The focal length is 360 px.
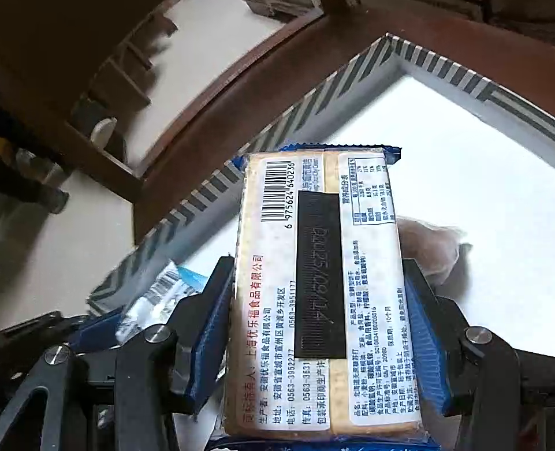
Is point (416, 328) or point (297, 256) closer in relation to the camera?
point (416, 328)

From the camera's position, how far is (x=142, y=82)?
5.126ft

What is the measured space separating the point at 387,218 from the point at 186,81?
4.734 feet

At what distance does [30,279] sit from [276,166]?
1.812 metres

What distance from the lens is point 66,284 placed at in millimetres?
1214

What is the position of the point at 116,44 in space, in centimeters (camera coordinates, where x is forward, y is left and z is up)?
(28.6, 16.0, 16.7)

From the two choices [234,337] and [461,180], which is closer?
[234,337]

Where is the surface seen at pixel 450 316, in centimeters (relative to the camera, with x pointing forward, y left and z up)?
(8.4, -4.5, -2.5)

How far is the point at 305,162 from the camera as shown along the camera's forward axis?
135 mm

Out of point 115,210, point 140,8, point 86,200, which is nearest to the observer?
point 140,8

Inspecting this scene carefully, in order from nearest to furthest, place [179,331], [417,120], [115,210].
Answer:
1. [179,331]
2. [417,120]
3. [115,210]

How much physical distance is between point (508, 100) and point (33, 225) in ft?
6.907

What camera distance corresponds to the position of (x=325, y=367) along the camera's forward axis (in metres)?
0.092

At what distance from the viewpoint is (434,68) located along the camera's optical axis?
8.11 inches

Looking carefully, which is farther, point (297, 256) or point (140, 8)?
point (140, 8)

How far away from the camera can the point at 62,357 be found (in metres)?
0.071

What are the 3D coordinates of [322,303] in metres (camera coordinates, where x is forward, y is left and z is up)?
(0.103, -0.013, -0.023)

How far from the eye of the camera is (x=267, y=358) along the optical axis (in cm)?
9.6

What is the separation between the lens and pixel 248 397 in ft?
0.297

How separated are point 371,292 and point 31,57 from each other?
346mm

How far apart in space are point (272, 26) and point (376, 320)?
4.509 ft

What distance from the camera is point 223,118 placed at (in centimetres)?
35.0

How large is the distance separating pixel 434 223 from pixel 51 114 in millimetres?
342
